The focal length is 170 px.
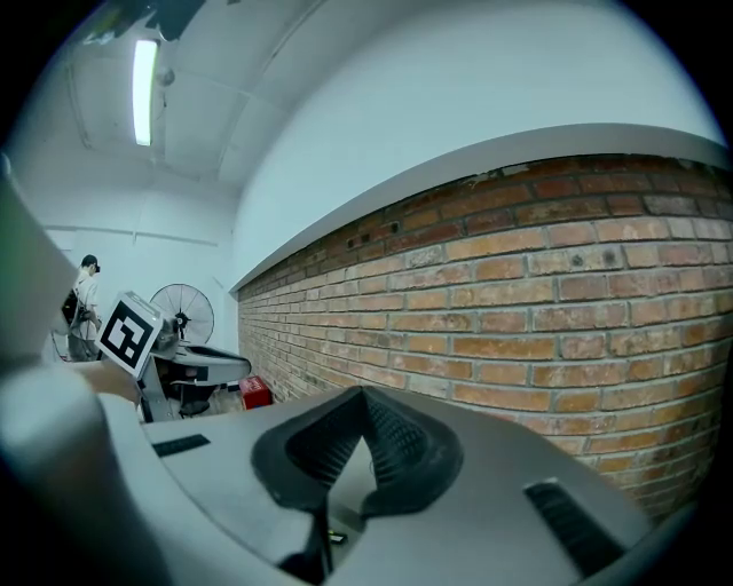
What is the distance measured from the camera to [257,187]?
1.313m

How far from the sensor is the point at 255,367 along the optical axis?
135.6 centimetres

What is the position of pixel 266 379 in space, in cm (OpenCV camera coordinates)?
(-78.4, 65.9, 116.6)

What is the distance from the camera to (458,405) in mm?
350

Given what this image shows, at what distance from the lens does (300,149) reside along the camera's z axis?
2.414ft

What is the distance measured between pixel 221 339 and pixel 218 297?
0.561 metres

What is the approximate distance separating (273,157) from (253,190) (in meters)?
0.450

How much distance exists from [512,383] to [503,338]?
0.104m

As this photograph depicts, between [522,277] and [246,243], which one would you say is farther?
[246,243]

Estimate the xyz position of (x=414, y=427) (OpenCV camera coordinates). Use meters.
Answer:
(0.021, 0.059, 0.065)

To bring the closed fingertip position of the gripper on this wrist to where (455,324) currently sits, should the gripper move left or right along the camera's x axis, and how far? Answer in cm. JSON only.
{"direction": "right", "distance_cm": 21.7}

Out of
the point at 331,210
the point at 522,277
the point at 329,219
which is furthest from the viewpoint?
the point at 329,219

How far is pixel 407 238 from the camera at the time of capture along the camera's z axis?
48.0 centimetres

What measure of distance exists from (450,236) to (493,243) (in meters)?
0.104

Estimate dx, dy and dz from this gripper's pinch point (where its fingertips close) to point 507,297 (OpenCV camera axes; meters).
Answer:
(0.308, -0.049, 0.202)

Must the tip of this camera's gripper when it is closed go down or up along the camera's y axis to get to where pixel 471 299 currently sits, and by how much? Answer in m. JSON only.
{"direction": "up", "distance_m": 0.044}

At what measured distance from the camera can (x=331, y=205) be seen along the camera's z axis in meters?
0.493

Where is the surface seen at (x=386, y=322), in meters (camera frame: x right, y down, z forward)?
(0.059, 0.080, 0.508)

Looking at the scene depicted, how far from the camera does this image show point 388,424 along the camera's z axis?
0.263ft

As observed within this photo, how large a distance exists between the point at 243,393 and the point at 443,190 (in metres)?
1.583

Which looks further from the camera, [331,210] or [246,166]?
[246,166]

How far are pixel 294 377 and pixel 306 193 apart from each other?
2.948 feet

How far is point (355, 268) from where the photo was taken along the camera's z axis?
0.608 metres

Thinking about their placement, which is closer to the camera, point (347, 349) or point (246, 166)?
point (347, 349)

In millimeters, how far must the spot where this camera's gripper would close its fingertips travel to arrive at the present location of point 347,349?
522

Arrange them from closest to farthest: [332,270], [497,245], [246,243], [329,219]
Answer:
[497,245] → [329,219] → [332,270] → [246,243]

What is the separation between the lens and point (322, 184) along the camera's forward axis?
54.0cm
